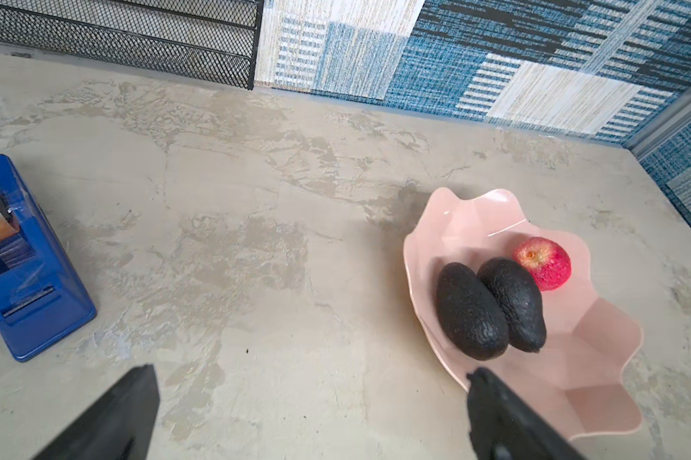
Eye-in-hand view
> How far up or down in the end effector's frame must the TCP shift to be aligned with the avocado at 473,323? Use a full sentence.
In the tool frame, the vertical correction needed to align with the avocado at 473,323 is 16.7 cm down.
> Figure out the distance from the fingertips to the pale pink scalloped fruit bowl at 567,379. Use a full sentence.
The pale pink scalloped fruit bowl lies roughly 38.7 cm from the fingertips.
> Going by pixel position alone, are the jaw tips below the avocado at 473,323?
Yes.
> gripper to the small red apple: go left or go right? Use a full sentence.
Measured against the claw, the small red apple lies right.
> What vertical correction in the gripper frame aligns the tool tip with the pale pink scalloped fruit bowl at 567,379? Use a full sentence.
The TCP, moving up or down in gripper coordinates to center on the pale pink scalloped fruit bowl at 567,379, needs to go 23.3 cm down.
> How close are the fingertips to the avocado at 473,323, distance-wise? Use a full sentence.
From the end effector fingertips to the avocado at 473,323 it is 28.7 cm.
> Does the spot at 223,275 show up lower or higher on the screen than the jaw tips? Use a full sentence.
In the picture, the spot at 223,275 appears higher than the jaw tips.
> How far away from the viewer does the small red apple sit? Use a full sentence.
The z-distance from the camera to the small red apple is 38.8 cm.
